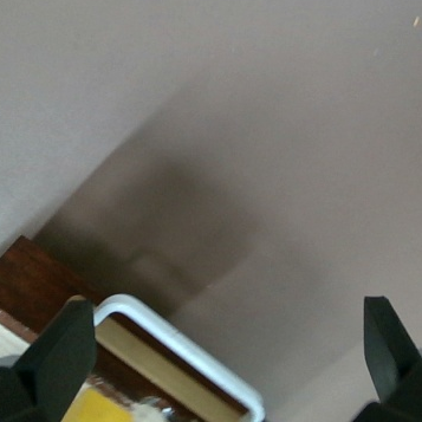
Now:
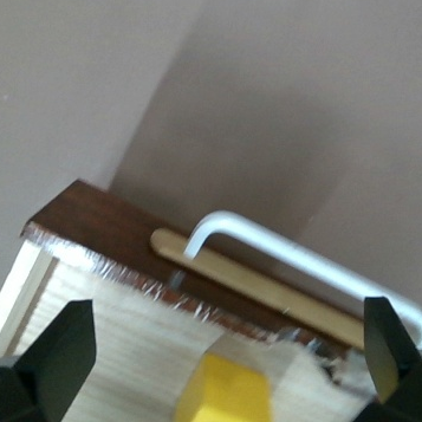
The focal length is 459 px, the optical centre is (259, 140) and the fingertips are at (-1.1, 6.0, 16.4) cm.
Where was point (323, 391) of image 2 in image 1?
out of view
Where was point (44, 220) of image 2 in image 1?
out of view
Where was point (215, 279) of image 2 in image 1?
[106, 347]
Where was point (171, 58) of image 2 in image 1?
[128, 134]
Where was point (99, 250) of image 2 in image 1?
[20, 317]
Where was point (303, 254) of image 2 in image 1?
[178, 341]
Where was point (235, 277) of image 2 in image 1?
[123, 347]
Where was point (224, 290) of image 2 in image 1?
[111, 356]
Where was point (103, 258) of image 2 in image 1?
[23, 325]
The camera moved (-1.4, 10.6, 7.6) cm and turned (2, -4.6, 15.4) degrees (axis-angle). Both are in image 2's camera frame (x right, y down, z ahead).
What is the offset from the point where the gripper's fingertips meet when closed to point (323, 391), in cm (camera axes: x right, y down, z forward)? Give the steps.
In image 1: out of view, so can't triangulate
Estimated depth ≈ 32.7 cm
Right of the camera ≈ 4.6 cm
Down from the camera ≈ 18.1 cm
Offset = (right, down, depth) − fingertips = (4.6, 18.1, 32.7) − (-1.1, 6.0, 16.4) = (5.7, 12.1, 16.3) cm
Between the fingers? no
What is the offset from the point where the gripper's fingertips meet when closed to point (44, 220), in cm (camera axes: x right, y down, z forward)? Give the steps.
In image 1: out of view, so can't triangulate
Estimated depth ≈ 22.8 cm
Right of the camera = (x − centre x) × depth / focal length = (44 − 259) × 22.8 / 459 = -10.7 cm
Down from the camera = (y − centre y) × depth / focal length = (220 − 140) × 22.8 / 459 = 4.0 cm
Offset = (right, down, depth) − fingertips = (-10.7, 4.0, 22.8) − (-1.1, 6.0, 16.4) = (-9.6, -2.0, 6.4) cm
Between the fingers? no
